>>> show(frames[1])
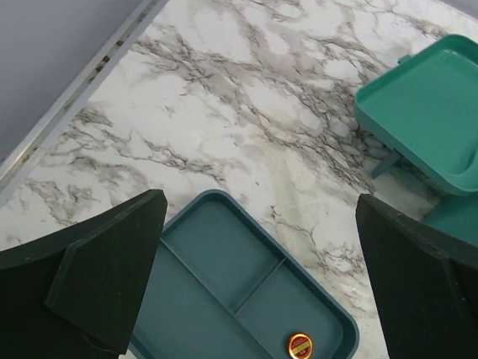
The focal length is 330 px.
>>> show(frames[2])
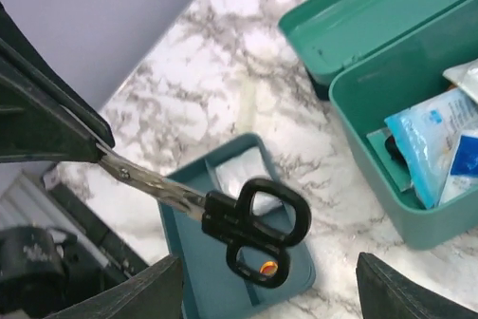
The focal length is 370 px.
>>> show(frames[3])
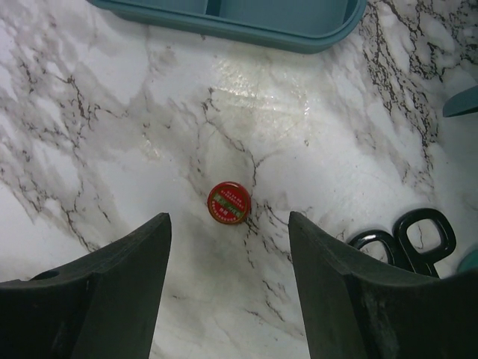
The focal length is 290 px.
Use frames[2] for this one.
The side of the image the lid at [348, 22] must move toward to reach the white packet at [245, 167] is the left.
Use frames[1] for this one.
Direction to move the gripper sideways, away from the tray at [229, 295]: right.
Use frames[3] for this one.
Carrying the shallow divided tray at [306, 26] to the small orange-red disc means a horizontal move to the left in the frame.
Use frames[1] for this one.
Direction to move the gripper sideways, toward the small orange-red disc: right.
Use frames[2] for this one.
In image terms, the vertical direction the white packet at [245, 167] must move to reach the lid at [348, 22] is up.
